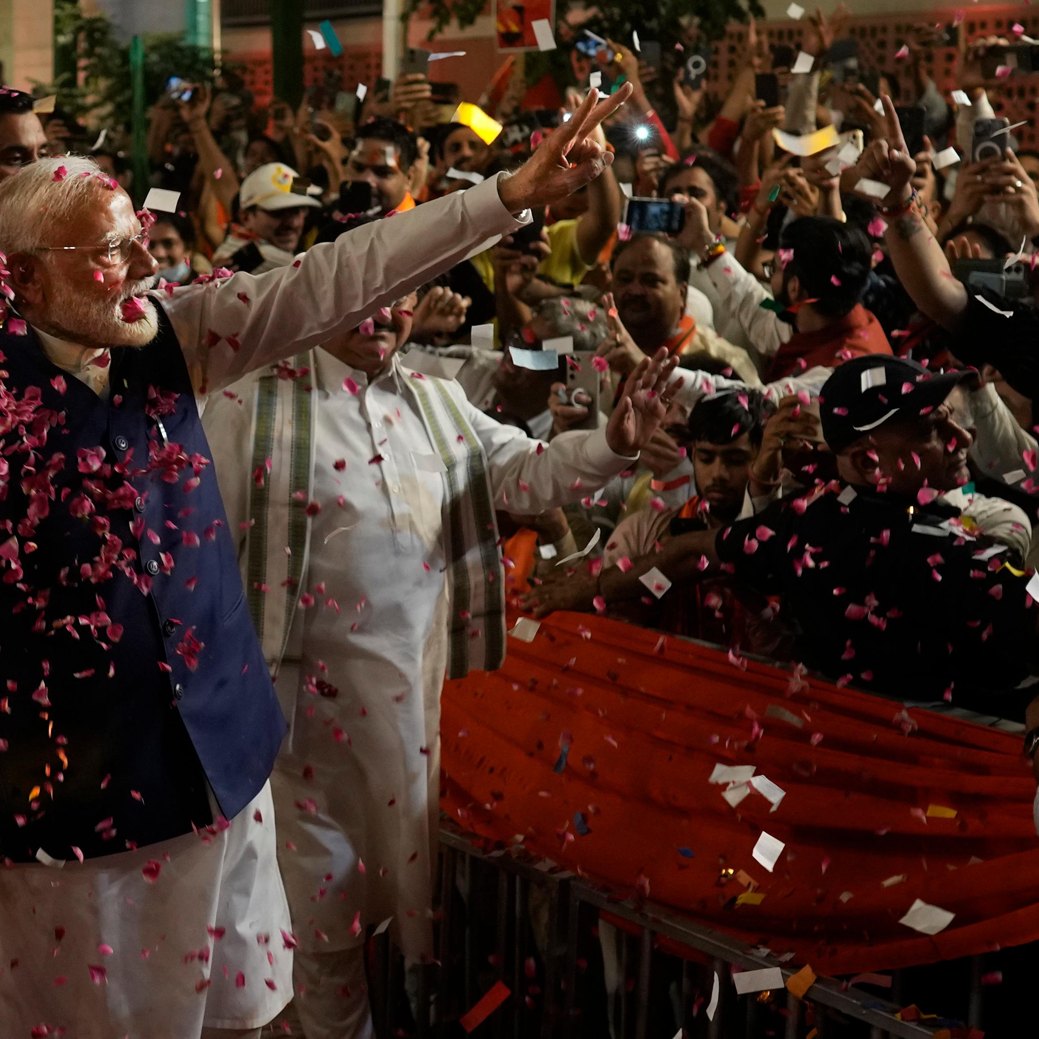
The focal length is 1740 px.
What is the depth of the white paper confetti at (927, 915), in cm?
328.1
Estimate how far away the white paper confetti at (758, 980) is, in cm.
334.8
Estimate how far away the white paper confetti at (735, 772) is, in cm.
367.4
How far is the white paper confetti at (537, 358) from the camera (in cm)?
504.3
